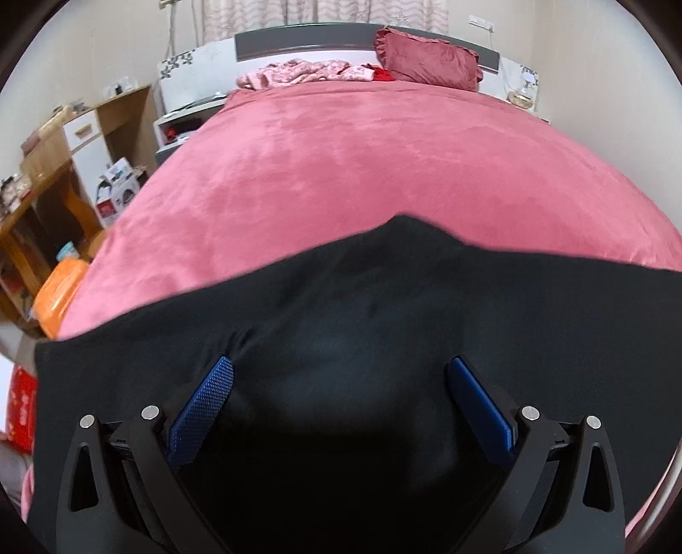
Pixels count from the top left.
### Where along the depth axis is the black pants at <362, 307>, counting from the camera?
13.0 cm.

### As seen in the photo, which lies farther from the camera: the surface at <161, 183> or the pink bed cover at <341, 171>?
The surface at <161, 183>.

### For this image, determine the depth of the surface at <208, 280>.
16.5 cm.

